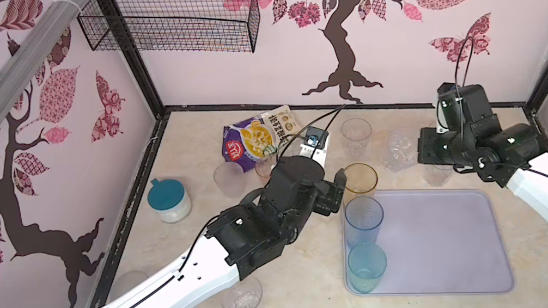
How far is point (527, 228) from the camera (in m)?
0.974
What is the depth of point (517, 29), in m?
1.097
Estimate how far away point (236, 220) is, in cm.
51.7
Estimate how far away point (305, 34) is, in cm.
108.8
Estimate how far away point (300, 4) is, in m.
1.016
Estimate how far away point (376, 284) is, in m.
0.871
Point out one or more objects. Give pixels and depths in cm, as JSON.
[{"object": "teal frosted glass", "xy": [367, 263], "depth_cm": 88.8}, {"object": "lilac plastic tray", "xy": [445, 244], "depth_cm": 92.5}, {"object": "blue tall glass", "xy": [364, 214], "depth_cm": 90.1}, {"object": "clear glass back row", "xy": [356, 131], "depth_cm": 113.7}, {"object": "black wire basket", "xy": [217, 17], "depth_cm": 81.2}, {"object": "white jar teal lid", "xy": [166, 196], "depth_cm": 95.1}]
